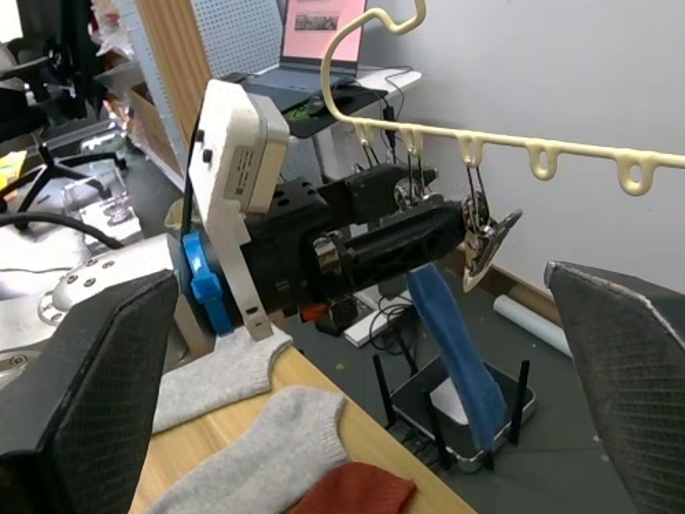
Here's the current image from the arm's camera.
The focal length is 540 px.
What's the depth of the spot at pixel (218,477) in this frame? Answer: 395 mm
What's the depth of the spot at pixel (245,224) in this frame? Answer: 206 mm
What's the depth of the spot at pixel (276,419) in this frame? Answer: 431 mm
